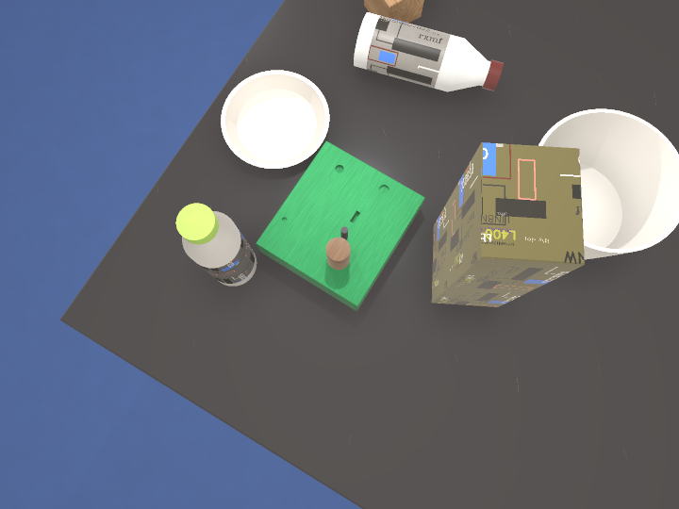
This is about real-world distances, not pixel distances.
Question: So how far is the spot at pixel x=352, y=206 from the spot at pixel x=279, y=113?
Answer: Approximately 147 mm

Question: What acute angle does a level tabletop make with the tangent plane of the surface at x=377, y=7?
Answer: Approximately 90 deg

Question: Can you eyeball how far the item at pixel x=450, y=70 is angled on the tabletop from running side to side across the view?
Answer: Approximately 18 deg

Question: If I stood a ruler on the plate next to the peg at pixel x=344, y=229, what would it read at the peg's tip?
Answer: Approximately 25 mm

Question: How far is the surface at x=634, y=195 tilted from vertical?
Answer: Approximately 9 deg

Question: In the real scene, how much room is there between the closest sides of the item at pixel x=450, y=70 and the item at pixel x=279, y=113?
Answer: Approximately 47 mm

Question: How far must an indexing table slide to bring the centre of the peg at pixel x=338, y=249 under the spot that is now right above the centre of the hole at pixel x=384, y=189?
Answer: Approximately 85 mm

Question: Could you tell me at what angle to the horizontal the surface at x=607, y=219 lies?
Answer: Approximately 0 deg

